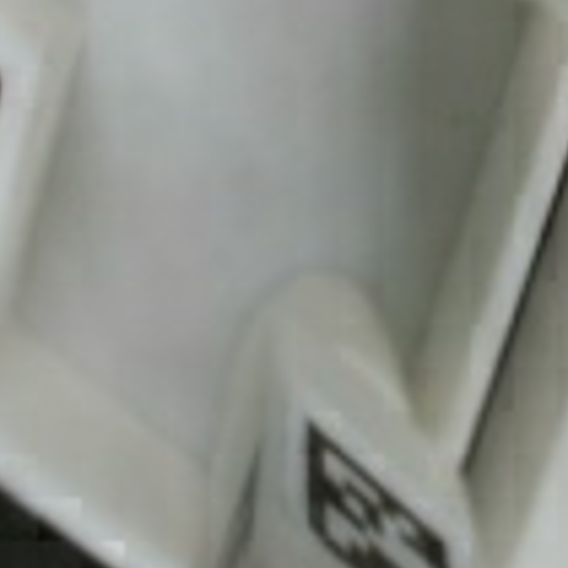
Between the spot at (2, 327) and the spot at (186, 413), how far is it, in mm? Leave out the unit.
30
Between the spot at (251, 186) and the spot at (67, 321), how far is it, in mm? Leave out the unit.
34
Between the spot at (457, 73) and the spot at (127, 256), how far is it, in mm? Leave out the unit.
59
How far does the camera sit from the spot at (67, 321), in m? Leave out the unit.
0.151
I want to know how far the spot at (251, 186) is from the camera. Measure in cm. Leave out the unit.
14.7
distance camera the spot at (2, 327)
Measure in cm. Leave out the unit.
14.6
